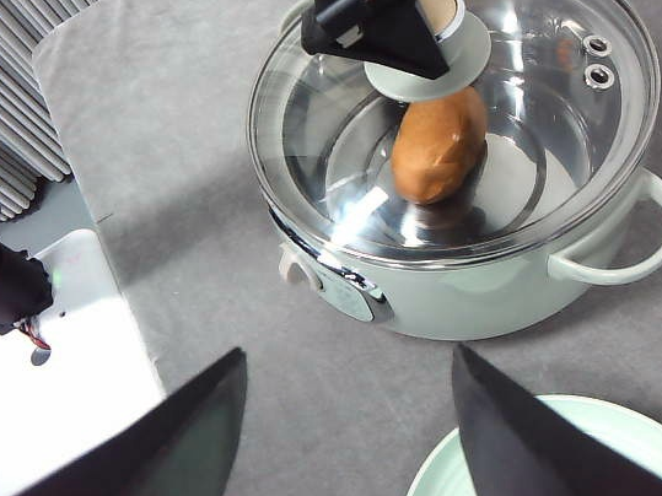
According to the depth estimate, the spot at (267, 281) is 46 cm from the camera.
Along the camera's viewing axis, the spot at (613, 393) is 36 cm out.
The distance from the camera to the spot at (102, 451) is 8 cm.
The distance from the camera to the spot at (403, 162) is 37 cm.
